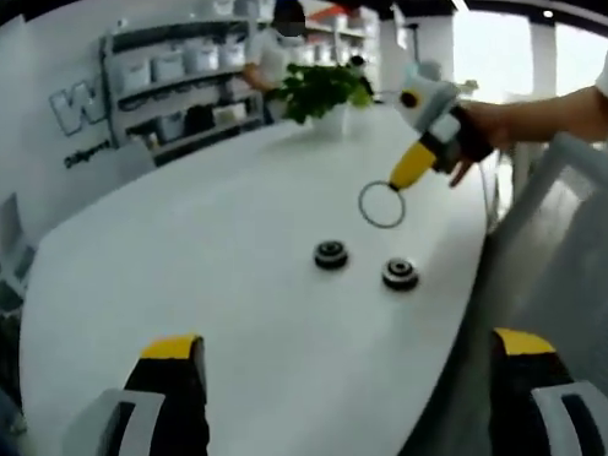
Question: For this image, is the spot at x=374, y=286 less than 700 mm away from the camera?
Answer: Yes

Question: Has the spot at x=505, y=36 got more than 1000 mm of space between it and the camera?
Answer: Yes

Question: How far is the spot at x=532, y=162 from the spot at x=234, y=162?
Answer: 1149 mm

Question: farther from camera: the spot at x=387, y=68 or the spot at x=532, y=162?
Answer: The spot at x=387, y=68

